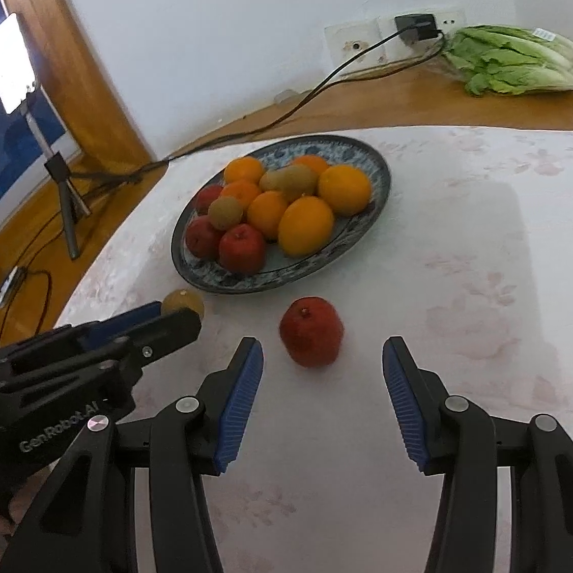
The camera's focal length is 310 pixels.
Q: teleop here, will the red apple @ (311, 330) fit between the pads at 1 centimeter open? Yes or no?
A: No.
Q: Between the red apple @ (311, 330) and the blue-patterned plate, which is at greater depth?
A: The blue-patterned plate.
